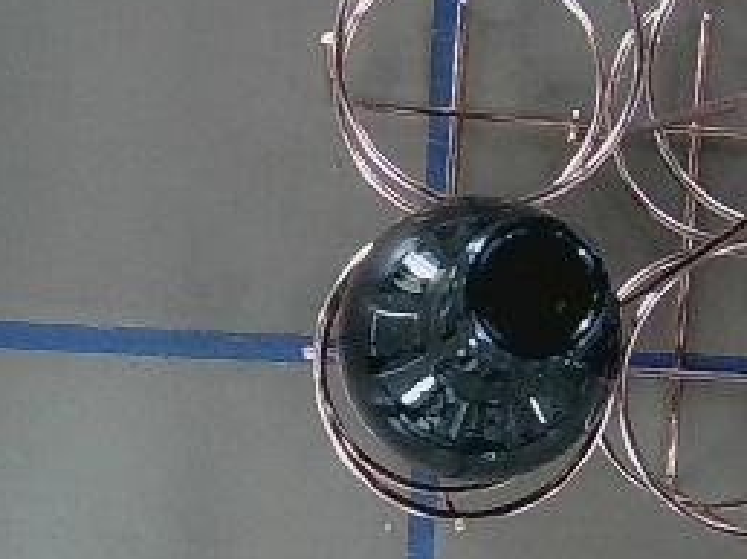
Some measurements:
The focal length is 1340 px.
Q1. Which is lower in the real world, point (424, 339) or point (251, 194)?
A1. point (251, 194)

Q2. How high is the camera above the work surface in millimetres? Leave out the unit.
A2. 489

